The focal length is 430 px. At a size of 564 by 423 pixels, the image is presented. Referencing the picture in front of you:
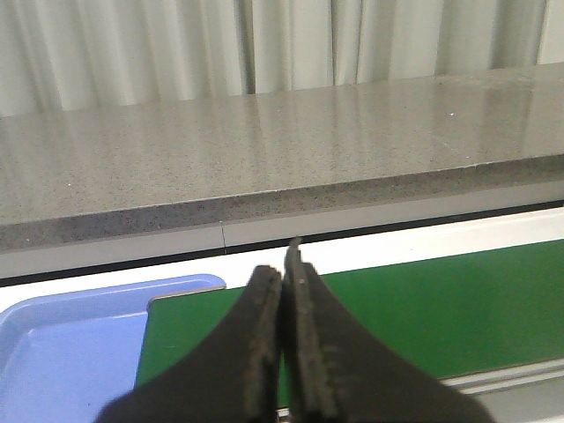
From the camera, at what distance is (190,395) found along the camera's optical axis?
0.061 metres

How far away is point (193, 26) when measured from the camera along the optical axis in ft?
3.677

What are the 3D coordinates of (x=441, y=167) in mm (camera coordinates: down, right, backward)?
(-35, 231, -631)

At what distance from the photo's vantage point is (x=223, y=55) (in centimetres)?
115.5

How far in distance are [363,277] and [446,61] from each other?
1.040m

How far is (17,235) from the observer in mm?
571

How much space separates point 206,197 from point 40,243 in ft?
0.747

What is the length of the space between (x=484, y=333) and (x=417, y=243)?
0.867 feet

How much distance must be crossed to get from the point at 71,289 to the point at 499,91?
0.972m

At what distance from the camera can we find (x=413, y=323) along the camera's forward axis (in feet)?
1.275

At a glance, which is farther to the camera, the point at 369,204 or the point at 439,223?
the point at 439,223

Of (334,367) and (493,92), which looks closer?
(334,367)

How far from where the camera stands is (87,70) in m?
1.125

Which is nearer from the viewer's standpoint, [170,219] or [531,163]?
[170,219]

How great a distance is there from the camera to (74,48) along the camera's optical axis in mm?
1086

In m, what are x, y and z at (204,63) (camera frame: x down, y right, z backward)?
(-0.349, -0.212, -1.182)

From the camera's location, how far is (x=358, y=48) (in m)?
1.200
